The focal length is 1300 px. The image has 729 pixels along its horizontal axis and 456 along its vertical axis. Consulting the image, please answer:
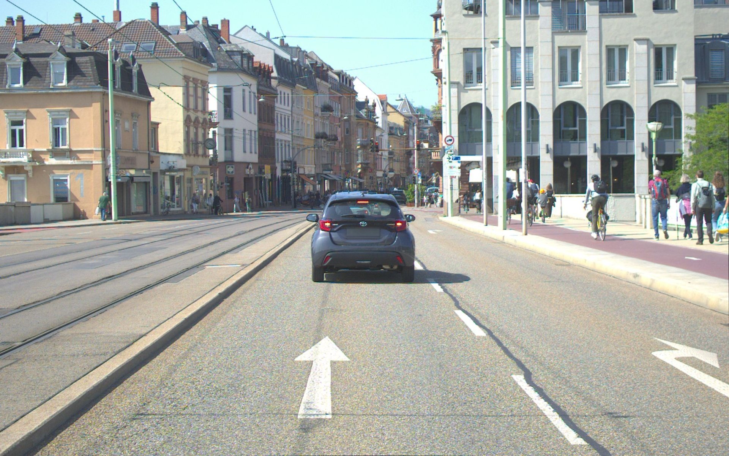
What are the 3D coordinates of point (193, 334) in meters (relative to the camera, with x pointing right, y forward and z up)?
(-1.79, 13.78, -1.17)

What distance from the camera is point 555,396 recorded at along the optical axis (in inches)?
381

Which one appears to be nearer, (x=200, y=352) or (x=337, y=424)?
(x=337, y=424)

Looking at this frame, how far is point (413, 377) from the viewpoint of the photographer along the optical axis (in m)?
10.7

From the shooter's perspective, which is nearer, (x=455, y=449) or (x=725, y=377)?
(x=455, y=449)

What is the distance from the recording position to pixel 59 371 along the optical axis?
10.5 metres

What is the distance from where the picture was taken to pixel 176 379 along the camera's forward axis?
10371 mm

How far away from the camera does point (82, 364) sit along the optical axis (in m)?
10.8

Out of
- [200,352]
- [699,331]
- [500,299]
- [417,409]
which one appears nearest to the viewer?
[417,409]

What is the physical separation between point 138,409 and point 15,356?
281 cm

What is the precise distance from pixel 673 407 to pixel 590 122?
70.7m

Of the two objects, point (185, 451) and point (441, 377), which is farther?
point (441, 377)

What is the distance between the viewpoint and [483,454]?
7623mm

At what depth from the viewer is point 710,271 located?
21.2 m

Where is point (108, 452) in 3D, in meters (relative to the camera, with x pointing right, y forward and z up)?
(-1.50, 7.65, -1.33)

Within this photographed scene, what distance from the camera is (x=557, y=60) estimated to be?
7830cm

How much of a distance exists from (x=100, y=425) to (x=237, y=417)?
0.94 m

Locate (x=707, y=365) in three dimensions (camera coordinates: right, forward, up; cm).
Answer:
(307, 1156, -125)

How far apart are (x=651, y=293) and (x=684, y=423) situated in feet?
37.3

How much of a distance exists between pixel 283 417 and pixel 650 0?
72.8 metres

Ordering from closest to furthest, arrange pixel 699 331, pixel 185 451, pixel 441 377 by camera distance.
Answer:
pixel 185 451 < pixel 441 377 < pixel 699 331

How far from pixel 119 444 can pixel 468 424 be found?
226 cm

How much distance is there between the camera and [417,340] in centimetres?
1347
